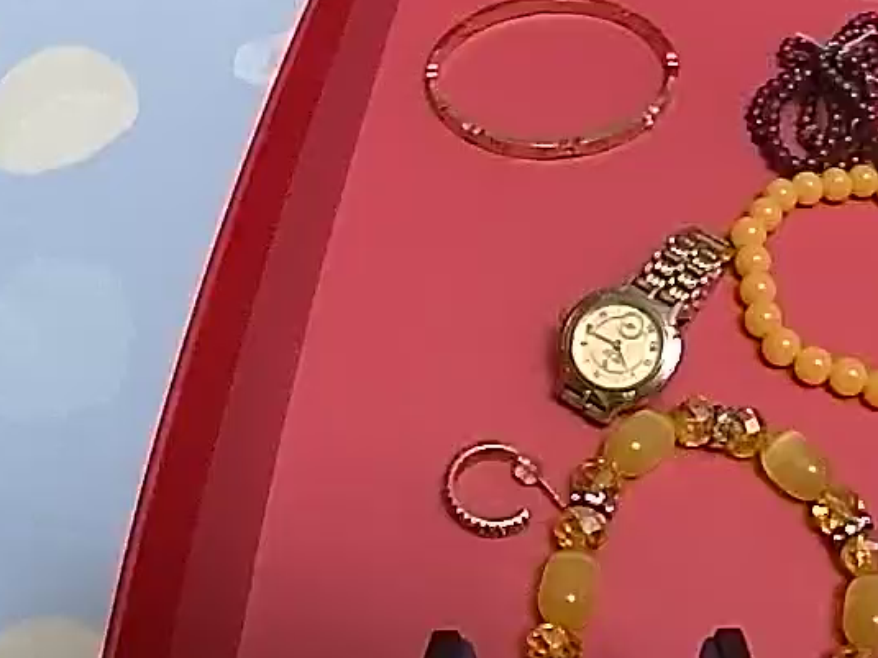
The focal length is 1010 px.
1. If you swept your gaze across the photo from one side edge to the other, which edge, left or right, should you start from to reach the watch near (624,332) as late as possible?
left
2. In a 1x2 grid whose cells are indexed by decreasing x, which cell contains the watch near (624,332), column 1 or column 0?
column 0
